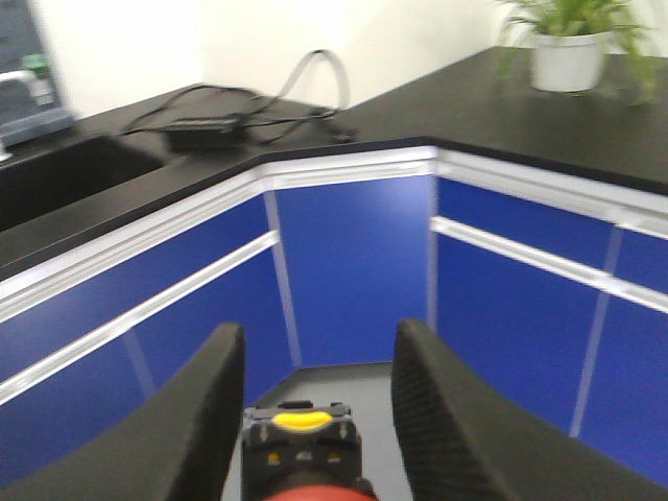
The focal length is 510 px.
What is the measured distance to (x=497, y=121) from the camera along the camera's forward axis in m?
1.15

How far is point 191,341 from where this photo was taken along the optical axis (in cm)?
118.1

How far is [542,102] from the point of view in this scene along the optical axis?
1204 millimetres

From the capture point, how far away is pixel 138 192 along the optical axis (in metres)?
1.08

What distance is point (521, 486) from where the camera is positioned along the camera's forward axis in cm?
6.0

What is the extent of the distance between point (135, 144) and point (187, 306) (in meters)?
0.49

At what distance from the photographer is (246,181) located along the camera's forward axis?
115.9 centimetres

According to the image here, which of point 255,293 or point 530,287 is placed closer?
point 530,287

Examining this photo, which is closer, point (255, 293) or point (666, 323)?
point (666, 323)

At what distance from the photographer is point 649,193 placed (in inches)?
33.14

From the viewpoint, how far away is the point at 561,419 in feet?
3.96

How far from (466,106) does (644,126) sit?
383mm

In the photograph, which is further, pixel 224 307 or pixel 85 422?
pixel 224 307

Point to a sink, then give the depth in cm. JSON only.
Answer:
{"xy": [52, 177], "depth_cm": 135.8}

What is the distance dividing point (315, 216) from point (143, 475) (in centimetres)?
118.4

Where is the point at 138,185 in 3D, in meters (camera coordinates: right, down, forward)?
(-0.398, -0.091, 1.117)

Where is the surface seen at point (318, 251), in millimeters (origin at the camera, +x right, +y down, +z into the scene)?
(-9, 59, 1291)

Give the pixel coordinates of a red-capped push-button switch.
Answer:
(317,494)

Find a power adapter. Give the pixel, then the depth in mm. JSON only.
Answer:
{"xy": [210, 129], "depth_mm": 1208}

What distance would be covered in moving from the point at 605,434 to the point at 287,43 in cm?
123.2
